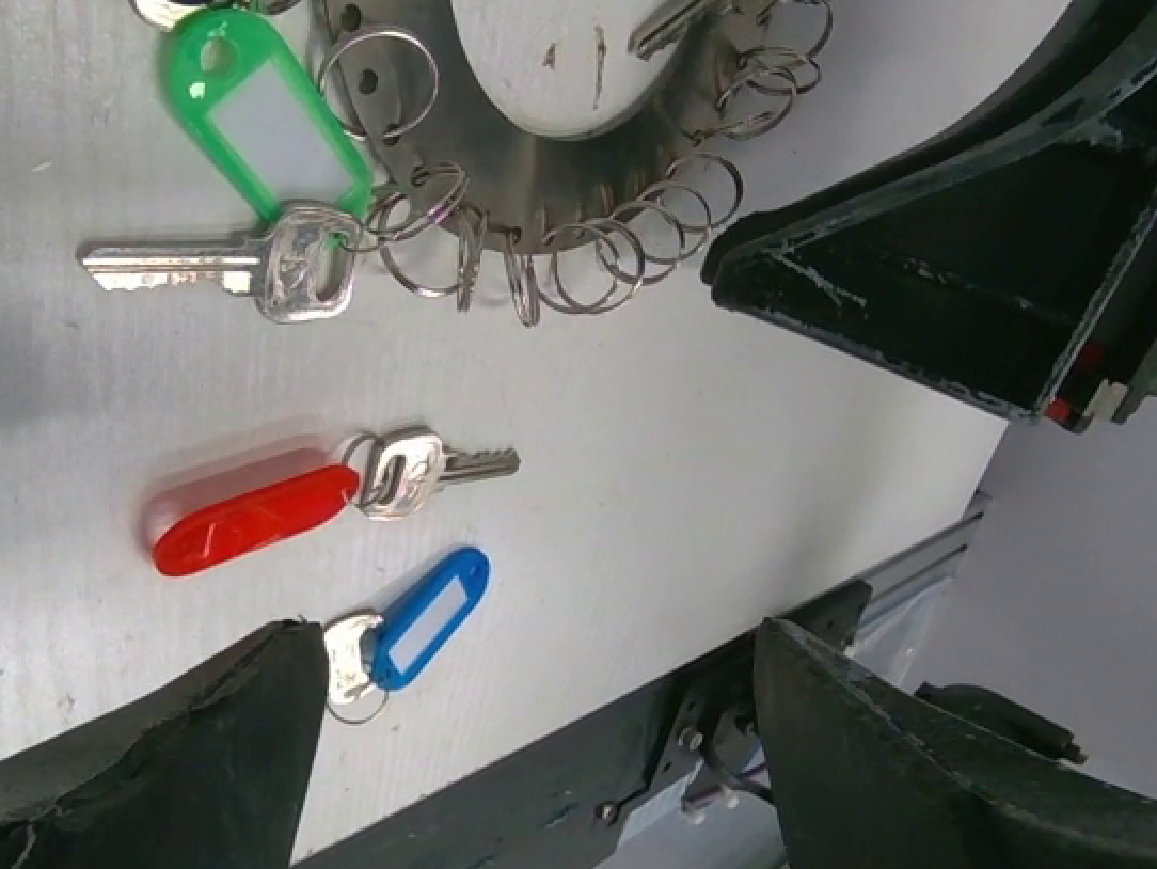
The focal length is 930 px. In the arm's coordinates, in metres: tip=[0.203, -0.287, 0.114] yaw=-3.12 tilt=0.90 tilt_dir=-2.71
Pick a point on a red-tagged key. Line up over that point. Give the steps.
Red-tagged key: pixel (270, 513)
Going straight down, the gripper lands at: (273, 490)
Error right in the picture ≈ -0.001 m
Error up in the picture ≈ -0.006 m
Picture right, in the arm's axes = (cos(yaw), sin(yaw)) = (cos(-3.12), sin(-3.12)) = (-1.000, -0.022)
Picture up, in the arm's axes = (-sin(yaw), cos(yaw)) = (0.022, -1.000)
Move = error right × picture right + error up × picture up = -0.001 × (-1.000, -0.022) + (-0.006) × (0.022, -1.000) = (0.001, 0.006) m
Target = tip + move = (0.203, -0.287) + (0.001, 0.006) = (0.204, -0.281) m
Distance to move = √(0.001² + 0.006²) = 0.006 m
Lined up to begin with (within 0.02 m)? 0.006 < 0.02, so yes
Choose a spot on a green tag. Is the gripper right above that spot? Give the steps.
Green tag: pixel (257, 118)
Going straight down, the gripper lands at: (273, 490)
Error right in the picture ≈ 0.006 m
Error up in the picture ≈ 0.070 m
Picture right, in the arm's axes = (cos(yaw), sin(yaw)) = (cos(-3.12), sin(-3.12)) = (-1.000, -0.022)
Picture up, in the arm's axes = (-sin(yaw), cos(yaw)) = (0.022, -1.000)
Move = error right × picture right + error up × picture up = 0.006 × (-1.000, -0.022) + 0.070 × (0.022, -1.000) = (-0.004, -0.070) m
Target = tip + move = (0.203, -0.287) + (-0.004, -0.070) = (0.199, -0.357) m
Distance to move = √((-0.004)² + (-0.070)²) = 0.070 m
Lined up (within 0.02 m)? 0.070 ≥ 0.02, so no
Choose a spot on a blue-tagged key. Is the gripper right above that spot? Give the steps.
Blue-tagged key: pixel (428, 613)
Going straight down, the gripper lands at: (273, 490)
Error right in the picture ≈ 0.043 m
Error up in the picture ≈ -0.060 m
Picture right, in the arm's axes = (cos(yaw), sin(yaw)) = (cos(-3.12), sin(-3.12)) = (-1.000, -0.022)
Picture up, in the arm's axes = (-sin(yaw), cos(yaw)) = (0.022, -1.000)
Move = error right × picture right + error up × picture up = 0.043 × (-1.000, -0.022) + (-0.060) × (0.022, -1.000) = (-0.044, 0.059) m
Target = tip + move = (0.203, -0.287) + (-0.044, 0.059) = (0.159, -0.228) m
Distance to move = √((-0.044)² + 0.059²) = 0.074 m
Lined up (within 0.02 m)? 0.074 ≥ 0.02, so no
